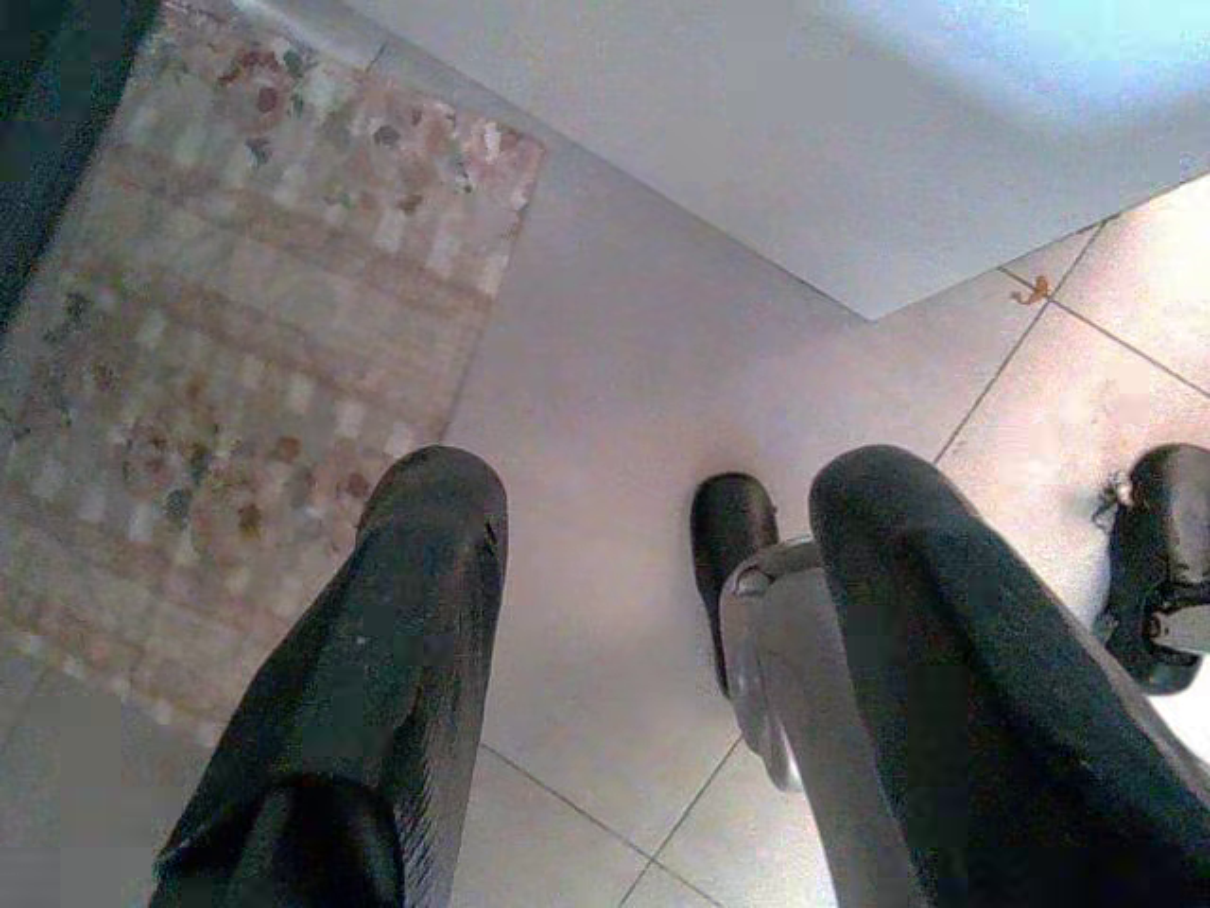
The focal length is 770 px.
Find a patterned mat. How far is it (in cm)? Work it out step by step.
Pixel: (208, 360)
Endpoints: (87, 678), (371, 72)
Size in pixels = √((371 − 87)² + (678 − 72)²) = 669 px
Real size ≈ 58.9 cm
Distance from the camera = focal length × real size / size in pixels = 770 × 58.9 / 669 = 67.8 cm
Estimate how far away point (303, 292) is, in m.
0.64
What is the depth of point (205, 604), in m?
0.67
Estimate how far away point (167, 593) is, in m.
0.68
